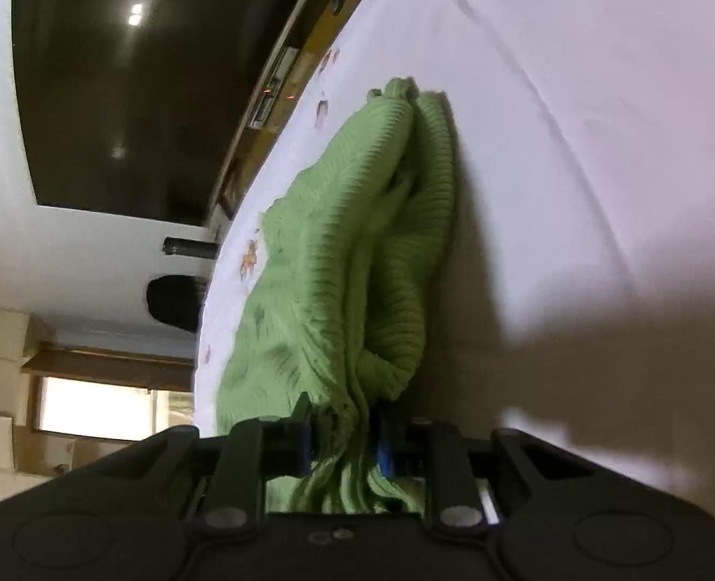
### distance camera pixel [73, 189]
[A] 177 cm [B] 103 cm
B

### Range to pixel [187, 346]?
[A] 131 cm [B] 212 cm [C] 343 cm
C

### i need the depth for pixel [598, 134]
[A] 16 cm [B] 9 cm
B

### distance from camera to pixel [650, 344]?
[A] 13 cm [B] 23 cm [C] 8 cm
C

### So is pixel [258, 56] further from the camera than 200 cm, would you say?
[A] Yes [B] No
B

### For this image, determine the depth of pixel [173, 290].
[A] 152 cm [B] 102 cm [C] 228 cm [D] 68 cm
C

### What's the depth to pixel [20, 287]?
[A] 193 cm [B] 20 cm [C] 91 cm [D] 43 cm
A

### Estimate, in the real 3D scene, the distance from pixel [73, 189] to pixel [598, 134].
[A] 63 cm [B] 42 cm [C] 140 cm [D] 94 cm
C

